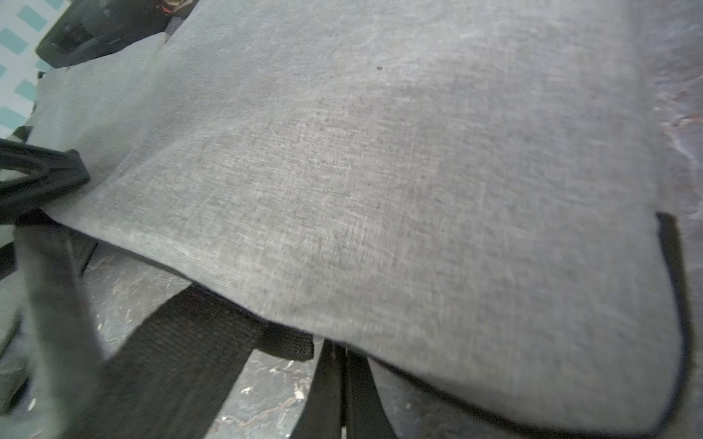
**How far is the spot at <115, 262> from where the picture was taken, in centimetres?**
22.6cm

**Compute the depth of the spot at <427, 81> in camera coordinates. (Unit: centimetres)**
9.2cm

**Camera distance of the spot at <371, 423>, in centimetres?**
5.7cm

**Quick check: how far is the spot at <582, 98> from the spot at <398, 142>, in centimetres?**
5.7cm

